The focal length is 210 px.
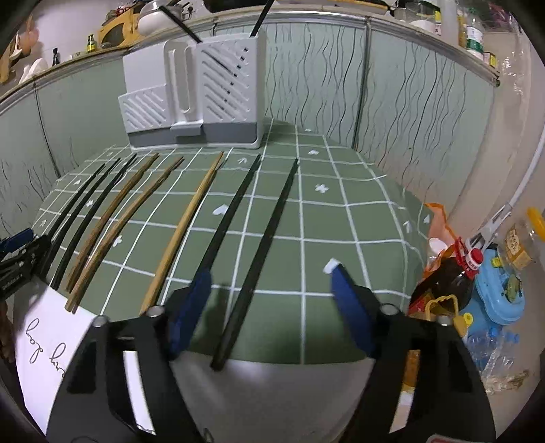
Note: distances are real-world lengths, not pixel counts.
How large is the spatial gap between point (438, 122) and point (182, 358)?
70.2 centimetres

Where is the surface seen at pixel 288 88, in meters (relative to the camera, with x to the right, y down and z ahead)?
(0.052, -0.370, 0.517)

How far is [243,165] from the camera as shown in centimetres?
25.7

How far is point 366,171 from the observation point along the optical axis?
0.252 m

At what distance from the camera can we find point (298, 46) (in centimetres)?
42.4

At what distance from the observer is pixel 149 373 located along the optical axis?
0.141ft

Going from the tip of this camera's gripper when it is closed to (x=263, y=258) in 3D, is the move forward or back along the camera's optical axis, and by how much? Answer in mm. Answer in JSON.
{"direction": "forward", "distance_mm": 26}

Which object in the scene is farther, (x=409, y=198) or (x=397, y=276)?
(x=409, y=198)

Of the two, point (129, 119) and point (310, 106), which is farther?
point (310, 106)

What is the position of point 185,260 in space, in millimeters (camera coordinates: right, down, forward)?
(-66, 33, 150)

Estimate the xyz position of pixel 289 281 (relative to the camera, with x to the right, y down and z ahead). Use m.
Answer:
(0.013, 0.044, 0.141)

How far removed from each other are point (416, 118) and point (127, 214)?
2.158 ft

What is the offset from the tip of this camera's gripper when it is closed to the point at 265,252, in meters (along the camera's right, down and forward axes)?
(-0.005, -0.010, 0.030)

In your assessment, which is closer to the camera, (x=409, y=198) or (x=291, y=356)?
(x=291, y=356)

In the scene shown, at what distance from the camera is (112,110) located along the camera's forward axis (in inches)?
23.46

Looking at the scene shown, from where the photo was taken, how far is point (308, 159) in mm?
278

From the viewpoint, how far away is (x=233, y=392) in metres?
0.085

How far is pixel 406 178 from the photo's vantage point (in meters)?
0.548

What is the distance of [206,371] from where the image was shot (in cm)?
9.3

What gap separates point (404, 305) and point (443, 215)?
53.0 cm

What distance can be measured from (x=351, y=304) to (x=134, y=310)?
0.140 m

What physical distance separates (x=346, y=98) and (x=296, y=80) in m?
0.149

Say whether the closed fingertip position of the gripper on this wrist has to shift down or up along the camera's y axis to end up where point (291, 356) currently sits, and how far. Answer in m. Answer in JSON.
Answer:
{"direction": "down", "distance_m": 0.044}

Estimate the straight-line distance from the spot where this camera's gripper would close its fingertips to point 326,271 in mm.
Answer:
43

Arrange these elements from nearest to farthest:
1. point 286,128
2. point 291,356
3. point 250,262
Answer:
point 291,356 < point 250,262 < point 286,128

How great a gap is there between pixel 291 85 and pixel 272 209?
48.6 cm

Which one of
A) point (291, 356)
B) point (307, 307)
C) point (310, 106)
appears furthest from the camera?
point (310, 106)
